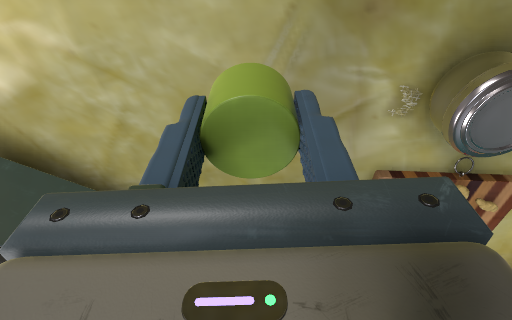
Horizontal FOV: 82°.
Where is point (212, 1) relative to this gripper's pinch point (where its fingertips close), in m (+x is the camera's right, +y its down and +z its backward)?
(-0.040, -0.128, -0.127)

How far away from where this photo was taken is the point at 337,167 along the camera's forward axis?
0.334ft

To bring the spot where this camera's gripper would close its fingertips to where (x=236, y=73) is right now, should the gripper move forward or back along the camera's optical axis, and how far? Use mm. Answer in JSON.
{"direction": "back", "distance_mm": 19}

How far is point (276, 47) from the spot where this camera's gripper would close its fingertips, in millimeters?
181

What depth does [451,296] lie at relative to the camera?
5.2cm

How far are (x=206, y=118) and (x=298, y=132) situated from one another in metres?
0.042

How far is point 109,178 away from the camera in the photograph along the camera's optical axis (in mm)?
430

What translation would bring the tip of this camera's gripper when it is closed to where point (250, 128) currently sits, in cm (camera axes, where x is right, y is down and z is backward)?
(0.0, 1.4, 3.0)

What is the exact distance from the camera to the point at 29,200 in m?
0.342

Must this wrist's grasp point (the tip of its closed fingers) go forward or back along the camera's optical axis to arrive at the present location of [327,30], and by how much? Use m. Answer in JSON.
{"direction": "forward", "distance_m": 0.145}

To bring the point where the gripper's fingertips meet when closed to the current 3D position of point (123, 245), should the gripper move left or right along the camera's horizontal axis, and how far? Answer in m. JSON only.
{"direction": "left", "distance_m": 0.027}

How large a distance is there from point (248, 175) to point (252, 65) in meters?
0.056

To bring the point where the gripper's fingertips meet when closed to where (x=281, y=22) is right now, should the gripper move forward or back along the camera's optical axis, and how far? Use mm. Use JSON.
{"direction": "forward", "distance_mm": 137}

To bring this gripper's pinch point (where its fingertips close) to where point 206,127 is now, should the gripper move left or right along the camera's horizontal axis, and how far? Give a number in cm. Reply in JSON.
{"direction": "left", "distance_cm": 1.9}

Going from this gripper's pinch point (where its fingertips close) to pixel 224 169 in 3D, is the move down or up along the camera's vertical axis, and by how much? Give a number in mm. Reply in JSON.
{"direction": "down", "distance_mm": 33}

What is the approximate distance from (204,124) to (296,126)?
1.61 inches

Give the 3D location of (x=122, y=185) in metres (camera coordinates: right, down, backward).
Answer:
(-0.199, 0.038, -0.437)

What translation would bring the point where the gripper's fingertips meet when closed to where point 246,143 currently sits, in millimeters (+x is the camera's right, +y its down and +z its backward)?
(-2, 20, 25)

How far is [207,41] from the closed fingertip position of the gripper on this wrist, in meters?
0.187

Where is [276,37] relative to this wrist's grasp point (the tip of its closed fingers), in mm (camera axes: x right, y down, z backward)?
(24, -101, -146)
